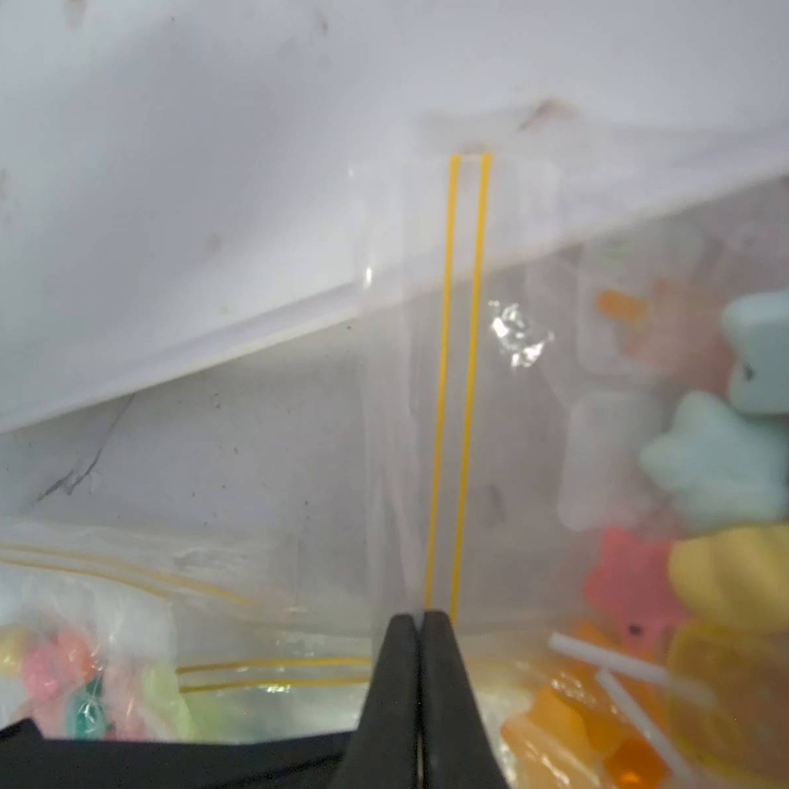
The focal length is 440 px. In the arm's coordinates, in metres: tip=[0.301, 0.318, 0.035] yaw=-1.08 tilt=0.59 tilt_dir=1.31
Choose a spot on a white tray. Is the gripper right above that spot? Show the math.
White tray: at (118, 149)
Spot straight below the gripper: (451, 597)
Gap right in the image ≈ -0.115 m
Gap up in the image ≈ 0.119 m
Image right, in the arm's axes = (cos(yaw), sin(yaw)) = (cos(-1.08), sin(-1.08)) = (0.471, -0.882)
Image up, in the arm's axes = (-sin(yaw), cos(yaw)) = (0.882, 0.471)
Move = gap right * image right + gap up * image up = -0.115 * (0.471, -0.882) + 0.119 * (0.882, 0.471) = (0.051, 0.157) m
New position = tip + move = (0.301, 0.318) + (0.051, 0.157) = (0.352, 0.475) m
Distance to move = sqrt(0.051^2 + 0.157^2) = 0.165 m
Lined up (within 0.02 m)? 0.165 >= 0.02, so no
